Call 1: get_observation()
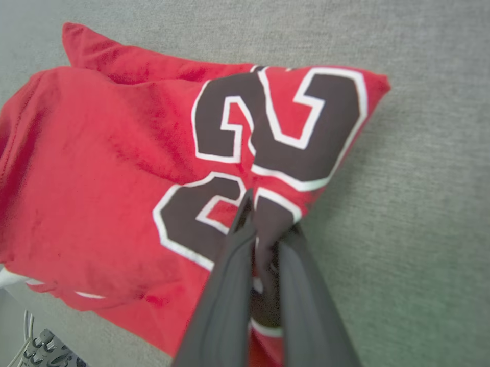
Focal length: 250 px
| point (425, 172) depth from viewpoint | 10 cm |
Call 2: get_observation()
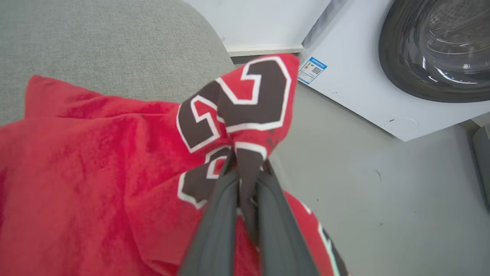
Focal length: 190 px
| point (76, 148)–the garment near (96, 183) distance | 2 cm |
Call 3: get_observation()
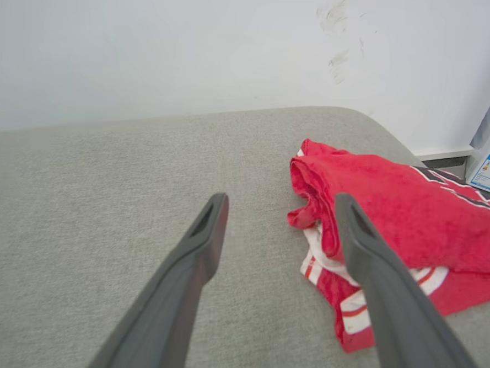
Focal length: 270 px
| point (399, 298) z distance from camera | 6 cm |
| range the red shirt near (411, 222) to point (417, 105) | 62 cm |
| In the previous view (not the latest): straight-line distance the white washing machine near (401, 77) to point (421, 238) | 64 cm |
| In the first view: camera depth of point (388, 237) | 10 cm |
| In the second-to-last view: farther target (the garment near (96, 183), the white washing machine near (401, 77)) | The white washing machine |
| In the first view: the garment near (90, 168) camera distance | 13 cm |
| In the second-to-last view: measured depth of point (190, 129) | 11 cm |
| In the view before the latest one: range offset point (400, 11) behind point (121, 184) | 34 cm |
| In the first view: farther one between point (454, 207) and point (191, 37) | Point (191, 37) |
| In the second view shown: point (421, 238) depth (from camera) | 71 cm |
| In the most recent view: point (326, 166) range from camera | 24 cm |
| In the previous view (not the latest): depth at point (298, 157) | 66 cm |
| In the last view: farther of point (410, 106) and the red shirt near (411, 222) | Point (410, 106) |
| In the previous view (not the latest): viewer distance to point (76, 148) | 10 cm |
